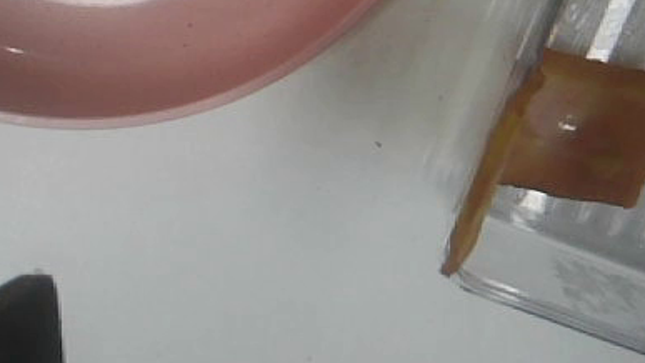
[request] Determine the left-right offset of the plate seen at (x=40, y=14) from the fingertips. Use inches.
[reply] left: 3.6
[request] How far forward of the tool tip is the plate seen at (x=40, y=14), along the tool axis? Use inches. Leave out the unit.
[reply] 5.1
